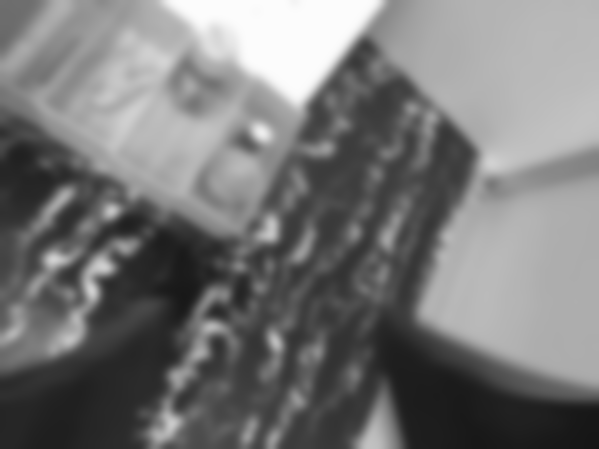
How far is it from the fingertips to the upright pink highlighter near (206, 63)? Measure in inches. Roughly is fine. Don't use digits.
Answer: Twelve inches.
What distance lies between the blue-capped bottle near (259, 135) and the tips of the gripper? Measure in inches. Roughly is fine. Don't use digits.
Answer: Thirteen inches.
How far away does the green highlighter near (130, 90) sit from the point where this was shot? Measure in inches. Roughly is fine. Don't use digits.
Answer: Eighteen inches.
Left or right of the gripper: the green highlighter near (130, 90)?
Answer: Left.
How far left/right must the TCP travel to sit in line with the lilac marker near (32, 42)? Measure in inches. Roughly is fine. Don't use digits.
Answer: Left by nine inches.
